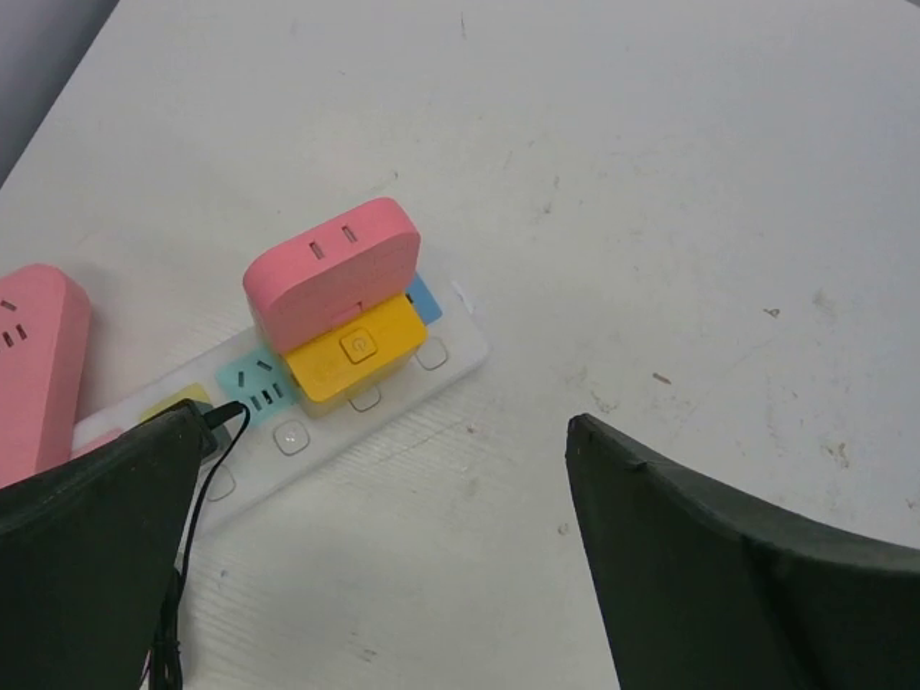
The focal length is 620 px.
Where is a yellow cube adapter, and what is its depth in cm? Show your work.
Location: (344, 360)
Endpoints: (300, 387), (420, 319)
Size in the image = sqrt((420 - 300)^2 + (387 - 319)^2) = 138 px
Actual size ≈ 5.8 cm
Depth = focal length * actual size / size in the image = 620 * 5.8 / 138 = 26.1 cm
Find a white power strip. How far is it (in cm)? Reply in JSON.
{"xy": [285, 446], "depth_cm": 30.8}
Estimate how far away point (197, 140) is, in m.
0.37
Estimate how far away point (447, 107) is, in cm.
39.3
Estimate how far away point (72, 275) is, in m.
0.34
